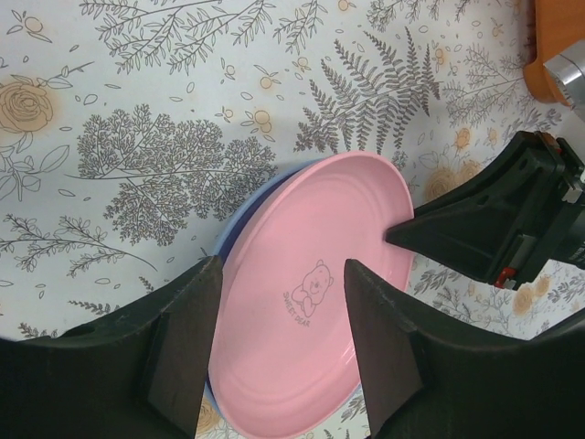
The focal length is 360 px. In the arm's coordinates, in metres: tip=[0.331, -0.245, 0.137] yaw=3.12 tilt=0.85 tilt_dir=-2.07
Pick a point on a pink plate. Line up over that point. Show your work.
Pink plate: at (283, 365)
Where the gripper would land: (241, 245)
Offset right in the image ≈ 0.044 m
Offset up in the image ≈ -0.099 m
Image right, in the arm's axes = (cos(yaw), sin(yaw)) = (cos(3.12), sin(3.12)) = (-1.000, 0.022)
Image up, in the arm's axes = (-sin(yaw), cos(yaw)) = (-0.022, -1.000)
Move = offset right × image right + offset up × image up = 0.044 × (-1.000, 0.022) + (-0.099) × (-0.022, -1.000) = (-0.042, 0.100) m
Target = tip + move = (0.331, -0.245) + (-0.042, 0.100) = (0.289, -0.145) m
Length of the move = √((-0.042)² + 0.100²) = 0.108 m
Lined up to begin with (within 0.02 m)? 0.108 ≥ 0.02, so no
